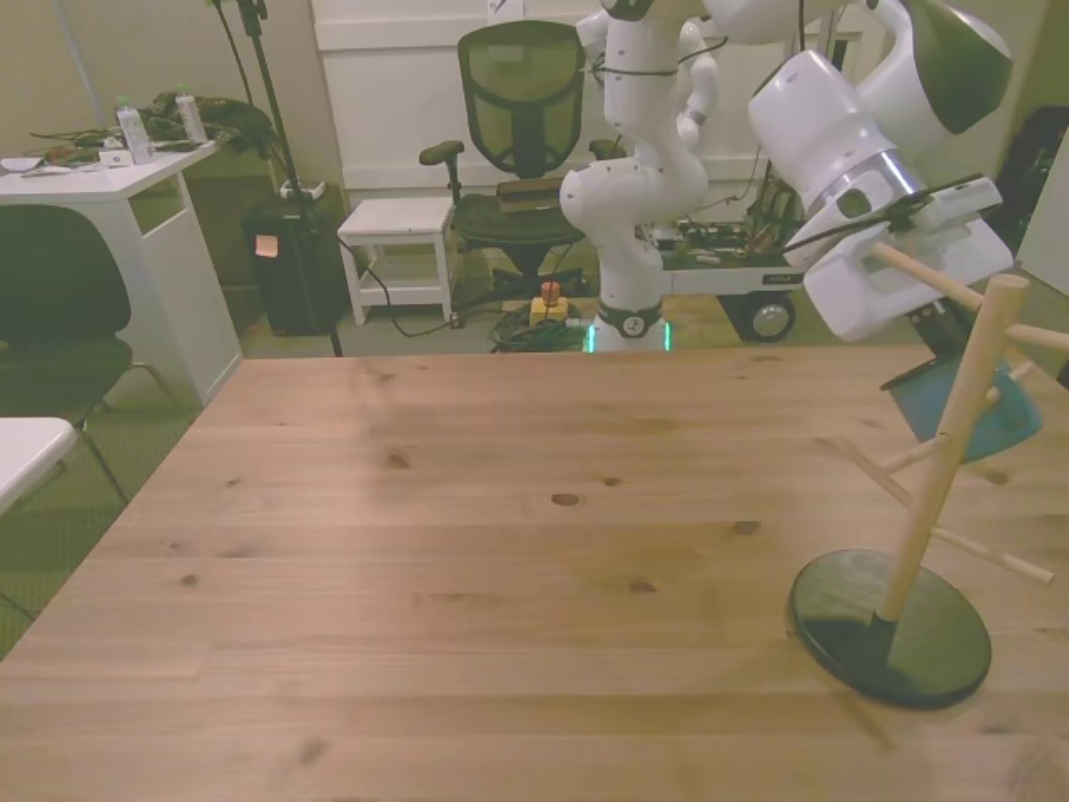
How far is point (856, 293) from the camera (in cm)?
50.0
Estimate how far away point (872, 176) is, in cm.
53.0
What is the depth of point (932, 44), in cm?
55.0
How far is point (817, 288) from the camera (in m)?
0.528
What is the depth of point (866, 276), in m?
0.513
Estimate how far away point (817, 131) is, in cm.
55.4
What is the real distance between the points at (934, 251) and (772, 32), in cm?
33.1
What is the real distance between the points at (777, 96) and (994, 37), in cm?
17.3
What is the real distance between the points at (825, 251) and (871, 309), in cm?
5.8
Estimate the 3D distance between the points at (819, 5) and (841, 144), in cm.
23.1
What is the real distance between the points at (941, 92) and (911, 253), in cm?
14.5
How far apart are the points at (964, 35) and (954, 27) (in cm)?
1.2
